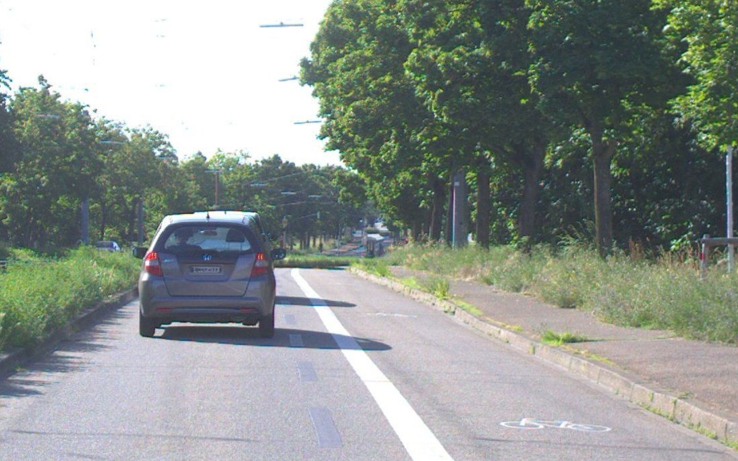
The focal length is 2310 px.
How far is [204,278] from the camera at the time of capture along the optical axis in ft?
89.4

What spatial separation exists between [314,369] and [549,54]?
20.0m

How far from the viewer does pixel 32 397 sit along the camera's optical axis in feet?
59.7

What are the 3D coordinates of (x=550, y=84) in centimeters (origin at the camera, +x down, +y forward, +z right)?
(-268, 4295, 335)

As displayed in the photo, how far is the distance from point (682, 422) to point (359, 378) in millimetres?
4204

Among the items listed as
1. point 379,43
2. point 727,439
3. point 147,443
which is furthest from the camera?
point 379,43

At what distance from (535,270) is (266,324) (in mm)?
19808

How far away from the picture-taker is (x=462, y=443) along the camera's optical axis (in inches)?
604

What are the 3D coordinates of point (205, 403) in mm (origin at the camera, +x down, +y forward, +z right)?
(1328, 17841, -1262)

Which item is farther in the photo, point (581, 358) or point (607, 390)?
point (581, 358)

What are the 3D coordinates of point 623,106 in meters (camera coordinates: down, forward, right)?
(-2.18, 41.13, 4.51)

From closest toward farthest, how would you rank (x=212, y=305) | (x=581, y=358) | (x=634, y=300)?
(x=581, y=358), (x=212, y=305), (x=634, y=300)

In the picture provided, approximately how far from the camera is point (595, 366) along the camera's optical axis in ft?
77.7

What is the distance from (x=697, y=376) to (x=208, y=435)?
21.3 ft

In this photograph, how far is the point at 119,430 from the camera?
1563 centimetres

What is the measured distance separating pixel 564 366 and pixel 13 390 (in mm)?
7368

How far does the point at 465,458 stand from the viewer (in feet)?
47.2

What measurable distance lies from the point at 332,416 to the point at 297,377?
4028 millimetres

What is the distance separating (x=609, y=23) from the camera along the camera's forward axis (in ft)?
130

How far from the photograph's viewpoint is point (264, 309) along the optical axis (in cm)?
2739

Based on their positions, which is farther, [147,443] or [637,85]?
[637,85]

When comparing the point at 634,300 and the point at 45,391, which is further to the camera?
the point at 634,300

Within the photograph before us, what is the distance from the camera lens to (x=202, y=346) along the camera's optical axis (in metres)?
25.8
